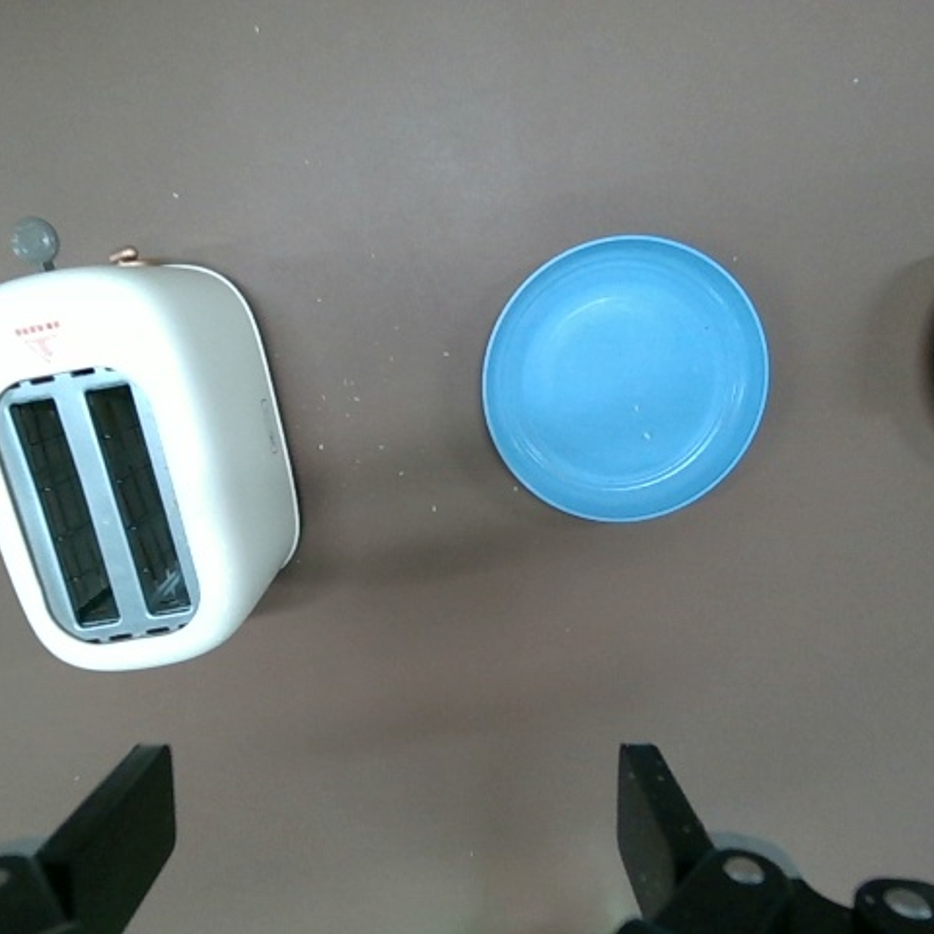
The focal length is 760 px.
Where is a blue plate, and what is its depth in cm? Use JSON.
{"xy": [627, 355], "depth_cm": 53.6}
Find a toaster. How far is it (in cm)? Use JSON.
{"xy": [113, 394], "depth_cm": 42.0}
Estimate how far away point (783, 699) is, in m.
0.61
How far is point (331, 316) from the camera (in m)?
0.54
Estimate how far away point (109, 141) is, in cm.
50.8
